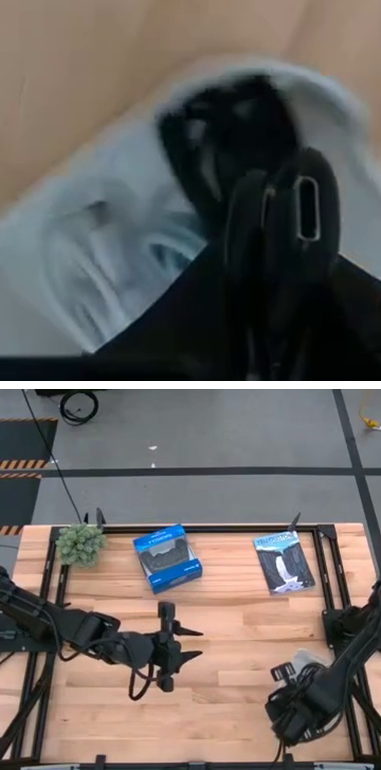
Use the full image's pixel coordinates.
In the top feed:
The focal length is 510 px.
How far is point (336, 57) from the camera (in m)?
0.166
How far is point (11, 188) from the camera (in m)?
0.173
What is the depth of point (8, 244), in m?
0.174
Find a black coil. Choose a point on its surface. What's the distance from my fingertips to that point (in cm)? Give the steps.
Where the fingertips would meet: at (269, 247), depth ~ 10.9 cm
Black coil: at (221, 134), depth ~ 16.4 cm
Ahead = object depth - fingertip depth = 16.4 - 10.9 = 5.5 cm
Right of the fingertips ~ -1.0 cm
Down from the fingertips ~ -2.7 cm
Straight-line distance = sqrt(ahead**2 + right**2 + down**2) = sqrt(5.5**2 + (-1.0)**2 + (-2.7)**2) = 6.2 cm
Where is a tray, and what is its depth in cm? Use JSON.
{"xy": [33, 270], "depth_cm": 17.5}
